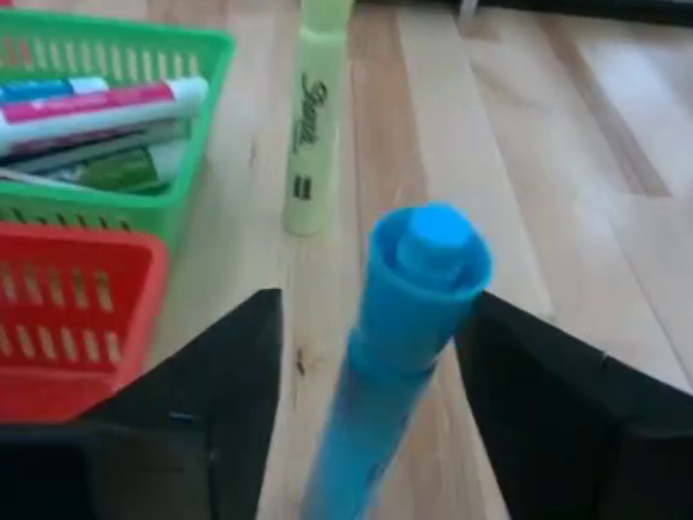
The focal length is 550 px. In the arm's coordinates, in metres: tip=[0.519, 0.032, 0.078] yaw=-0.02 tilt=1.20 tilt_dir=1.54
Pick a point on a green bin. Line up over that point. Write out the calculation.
Green bin: at (33, 197)
Going straight down, the gripper lands at: (346, 494)
Offset right in the picture: about -0.096 m
Offset up in the picture: about 0.057 m
Picture right, in the arm's axes = (cos(yaw), sin(yaw)) = (cos(-0.02), sin(-0.02)) = (1.000, -0.020)
Picture up, in the arm's axes = (-sin(yaw), cos(yaw)) = (0.020, 1.000)
Move = offset right * picture right + offset up * picture up = -0.096 * (1.000, -0.020) + 0.057 * (0.020, 1.000) = (-0.095, 0.059) m
Goal = tip + move = (0.519, 0.032) + (-0.095, 0.059) = (0.424, 0.091) m
Distance to move = sqrt((-0.095)^2 + 0.059^2) = 0.112 m
Lined up before the move (within 0.02 m)? 0.112 >= 0.02, so no
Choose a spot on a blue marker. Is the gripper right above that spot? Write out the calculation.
Blue marker: at (413, 308)
Going straight down, the gripper lands at: (346, 494)
Offset right in the picture: about 0.002 m
Offset up in the picture: about -0.019 m, after correcting for the viewing angle (in raw pixels, the point is above the landing spot)
Picture right, in the arm's axes = (cos(yaw), sin(yaw)) = (cos(-0.02), sin(-0.02)) = (1.000, -0.020)
Picture up, in the arm's axes = (-sin(yaw), cos(yaw)) = (0.020, 1.000)
Move = offset right * picture right + offset up * picture up = 0.002 * (1.000, -0.020) + (-0.019) * (0.020, 1.000) = (0.002, -0.019) m
Goal = tip + move = (0.519, 0.032) + (0.002, -0.019) = (0.521, 0.013) m
Distance to move = sqrt(0.002^2 + (-0.019)^2) = 0.019 m
Lined up (within 0.02 m)? 0.019 < 0.02, so yes
